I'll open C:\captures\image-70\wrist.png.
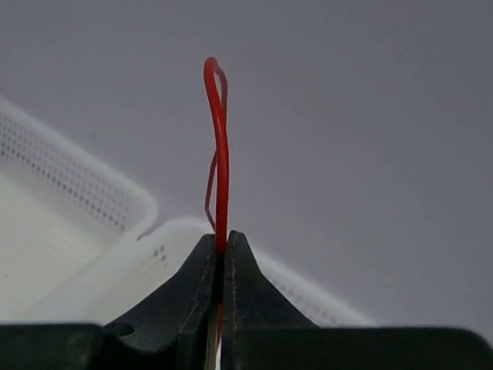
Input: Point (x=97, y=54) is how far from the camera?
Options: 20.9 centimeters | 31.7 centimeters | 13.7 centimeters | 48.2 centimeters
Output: 48.2 centimeters
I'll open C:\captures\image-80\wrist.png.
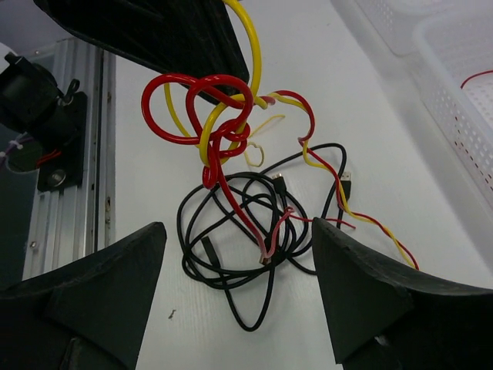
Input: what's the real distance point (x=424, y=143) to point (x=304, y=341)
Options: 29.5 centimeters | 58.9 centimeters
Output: 29.5 centimeters
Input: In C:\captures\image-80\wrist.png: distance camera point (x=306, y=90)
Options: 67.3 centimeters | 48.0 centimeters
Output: 48.0 centimeters
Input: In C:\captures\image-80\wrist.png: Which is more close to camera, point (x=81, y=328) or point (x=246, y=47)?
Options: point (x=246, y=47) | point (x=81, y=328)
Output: point (x=81, y=328)
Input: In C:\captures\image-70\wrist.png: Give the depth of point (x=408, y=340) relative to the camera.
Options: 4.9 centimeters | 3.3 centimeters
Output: 3.3 centimeters
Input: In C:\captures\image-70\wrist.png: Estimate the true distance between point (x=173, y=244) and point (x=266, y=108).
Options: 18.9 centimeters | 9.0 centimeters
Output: 18.9 centimeters
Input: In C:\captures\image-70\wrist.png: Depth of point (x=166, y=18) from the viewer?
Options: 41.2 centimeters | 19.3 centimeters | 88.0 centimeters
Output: 41.2 centimeters
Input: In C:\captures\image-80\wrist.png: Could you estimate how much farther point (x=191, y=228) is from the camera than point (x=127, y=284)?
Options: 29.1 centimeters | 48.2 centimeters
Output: 29.1 centimeters
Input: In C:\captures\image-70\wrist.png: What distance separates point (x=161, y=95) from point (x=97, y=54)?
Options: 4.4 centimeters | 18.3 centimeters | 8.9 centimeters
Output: 8.9 centimeters
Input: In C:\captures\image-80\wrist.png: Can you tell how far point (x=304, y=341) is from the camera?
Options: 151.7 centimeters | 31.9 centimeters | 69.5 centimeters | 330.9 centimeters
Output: 31.9 centimeters
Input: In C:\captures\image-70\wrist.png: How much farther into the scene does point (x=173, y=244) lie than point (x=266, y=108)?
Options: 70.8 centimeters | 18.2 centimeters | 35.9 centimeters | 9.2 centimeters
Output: 9.2 centimeters
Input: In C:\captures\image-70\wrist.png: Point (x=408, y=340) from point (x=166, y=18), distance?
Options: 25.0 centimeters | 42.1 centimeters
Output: 42.1 centimeters
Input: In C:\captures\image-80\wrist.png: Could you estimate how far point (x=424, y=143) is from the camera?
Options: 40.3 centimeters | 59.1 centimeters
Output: 40.3 centimeters
